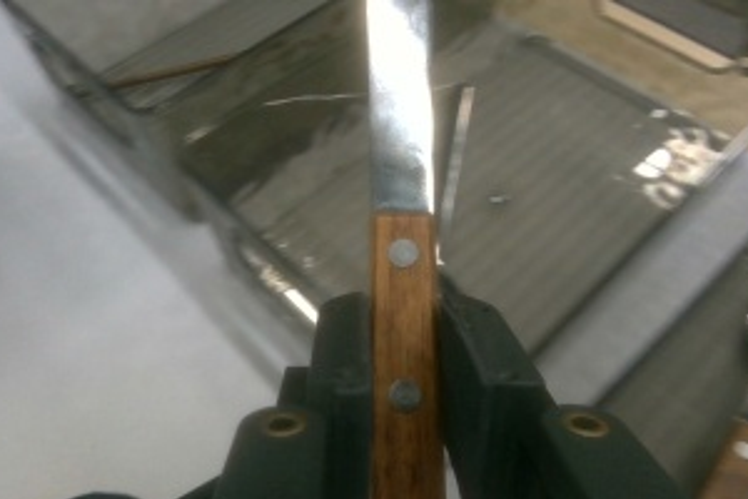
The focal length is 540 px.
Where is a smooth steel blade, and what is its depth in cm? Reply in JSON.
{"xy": [412, 155], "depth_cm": 9.9}
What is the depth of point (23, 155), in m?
0.32
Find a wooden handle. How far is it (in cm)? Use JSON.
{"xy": [724, 492], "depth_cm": 21.0}
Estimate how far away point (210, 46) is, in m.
0.36
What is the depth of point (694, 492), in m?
0.22
